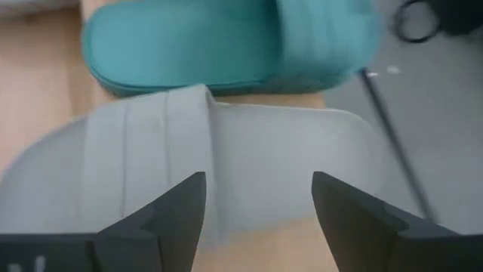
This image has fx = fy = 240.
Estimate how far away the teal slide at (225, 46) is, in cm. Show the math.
True size ≈ 25.0 cm
Endpoints: (82, 49), (376, 44)
Size in pixels = sqrt((376 - 82)^2 + (49 - 44)^2) = 294 px
Distance = focal length * true size / size in pixels = 240 * 25.0 / 294 = 20.4 cm
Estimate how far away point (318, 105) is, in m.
0.229
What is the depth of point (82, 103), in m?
0.333
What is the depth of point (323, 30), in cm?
18.7
